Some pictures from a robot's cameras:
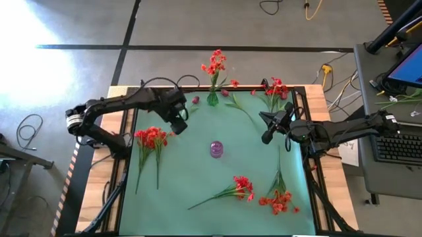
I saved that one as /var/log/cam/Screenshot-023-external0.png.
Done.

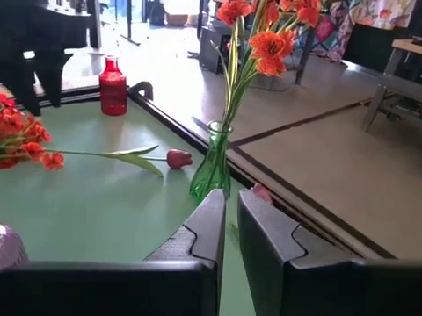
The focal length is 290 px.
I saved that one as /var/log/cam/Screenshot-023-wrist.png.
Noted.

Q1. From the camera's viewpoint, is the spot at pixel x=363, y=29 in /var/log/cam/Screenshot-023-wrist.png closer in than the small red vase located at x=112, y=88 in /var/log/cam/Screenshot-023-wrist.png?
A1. no

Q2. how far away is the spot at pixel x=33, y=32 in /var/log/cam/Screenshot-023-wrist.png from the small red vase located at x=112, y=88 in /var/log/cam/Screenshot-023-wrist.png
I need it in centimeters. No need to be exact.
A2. about 29 cm

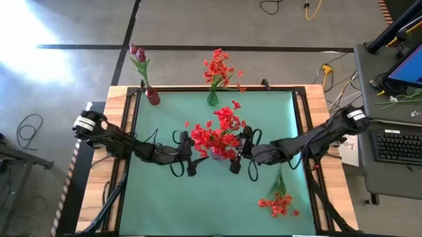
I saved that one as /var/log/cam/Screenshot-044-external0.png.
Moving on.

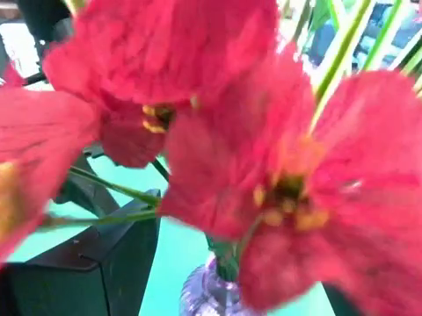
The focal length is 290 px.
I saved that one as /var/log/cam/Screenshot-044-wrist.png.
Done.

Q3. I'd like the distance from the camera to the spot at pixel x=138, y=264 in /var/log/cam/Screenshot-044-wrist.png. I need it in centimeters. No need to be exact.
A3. about 8 cm

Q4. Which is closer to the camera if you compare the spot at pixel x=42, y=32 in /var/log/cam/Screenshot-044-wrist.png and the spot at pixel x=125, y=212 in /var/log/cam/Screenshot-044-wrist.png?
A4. the spot at pixel x=125, y=212 in /var/log/cam/Screenshot-044-wrist.png

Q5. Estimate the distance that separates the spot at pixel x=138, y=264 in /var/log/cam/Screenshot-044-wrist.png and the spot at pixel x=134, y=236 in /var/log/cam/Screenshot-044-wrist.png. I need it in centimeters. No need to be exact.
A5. about 1 cm

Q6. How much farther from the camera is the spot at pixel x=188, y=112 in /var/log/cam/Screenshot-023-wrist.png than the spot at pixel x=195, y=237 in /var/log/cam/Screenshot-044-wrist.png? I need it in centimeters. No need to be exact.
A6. 233 cm

